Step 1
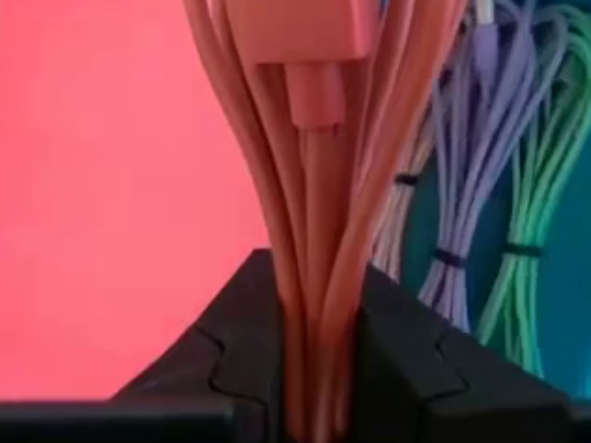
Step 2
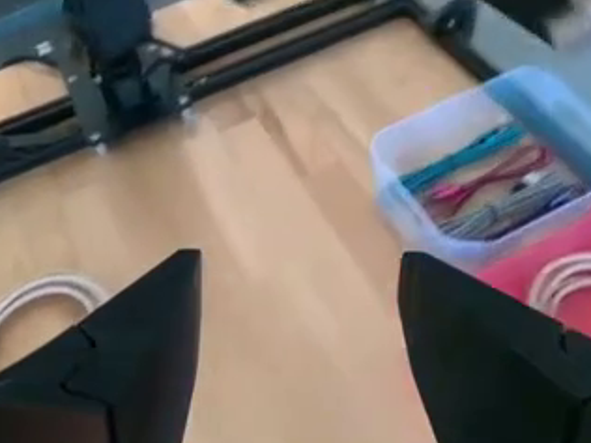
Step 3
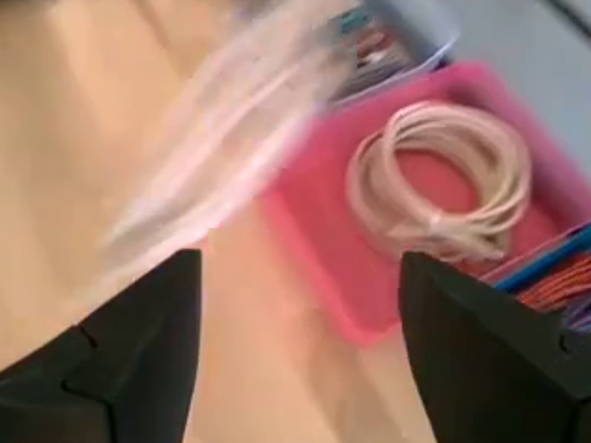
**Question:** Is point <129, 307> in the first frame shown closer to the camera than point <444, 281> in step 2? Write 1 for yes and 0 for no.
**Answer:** 0

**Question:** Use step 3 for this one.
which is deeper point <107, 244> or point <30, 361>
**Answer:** point <107, 244>

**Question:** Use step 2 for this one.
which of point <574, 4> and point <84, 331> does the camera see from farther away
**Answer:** point <574, 4>

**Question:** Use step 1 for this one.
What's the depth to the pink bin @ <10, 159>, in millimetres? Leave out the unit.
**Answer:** 287

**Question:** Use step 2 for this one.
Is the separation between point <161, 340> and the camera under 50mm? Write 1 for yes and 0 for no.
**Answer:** 0

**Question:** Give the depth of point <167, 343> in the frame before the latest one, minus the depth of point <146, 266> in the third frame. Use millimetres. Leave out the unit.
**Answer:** -445

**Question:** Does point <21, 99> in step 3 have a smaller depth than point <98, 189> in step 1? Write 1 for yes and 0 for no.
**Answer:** 0

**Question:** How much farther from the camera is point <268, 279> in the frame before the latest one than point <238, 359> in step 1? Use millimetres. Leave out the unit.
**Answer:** 507

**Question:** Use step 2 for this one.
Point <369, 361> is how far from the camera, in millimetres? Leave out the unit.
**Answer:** 526

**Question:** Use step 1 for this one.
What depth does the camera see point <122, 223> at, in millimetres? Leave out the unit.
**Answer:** 279

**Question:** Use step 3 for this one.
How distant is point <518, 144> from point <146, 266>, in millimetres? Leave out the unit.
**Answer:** 355

